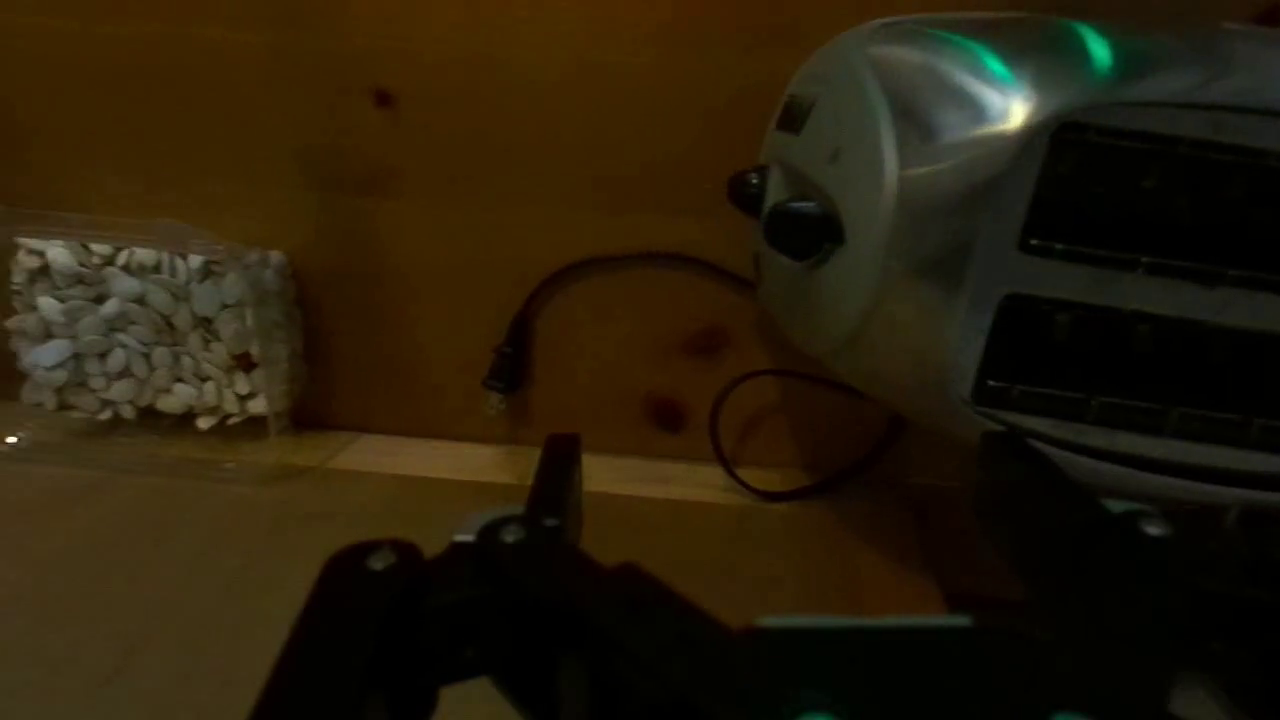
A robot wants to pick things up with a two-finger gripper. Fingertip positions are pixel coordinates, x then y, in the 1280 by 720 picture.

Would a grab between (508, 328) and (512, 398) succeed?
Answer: No

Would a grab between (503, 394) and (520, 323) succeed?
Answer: No

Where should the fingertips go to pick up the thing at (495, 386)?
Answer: [[454, 350], [561, 385]]

